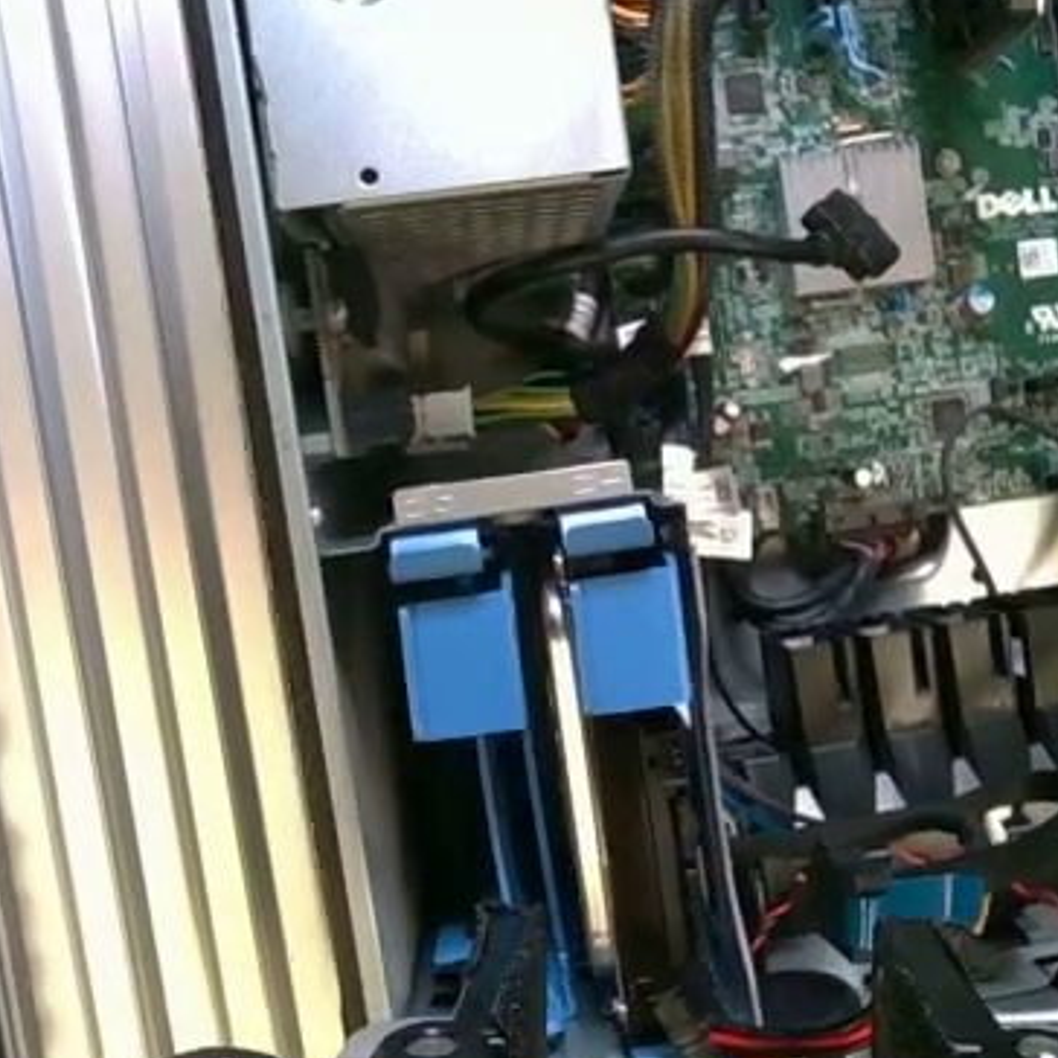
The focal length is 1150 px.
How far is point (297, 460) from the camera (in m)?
0.196
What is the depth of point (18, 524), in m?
0.360
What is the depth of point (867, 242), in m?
0.287
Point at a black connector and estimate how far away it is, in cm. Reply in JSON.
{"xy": [838, 222], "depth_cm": 28.3}
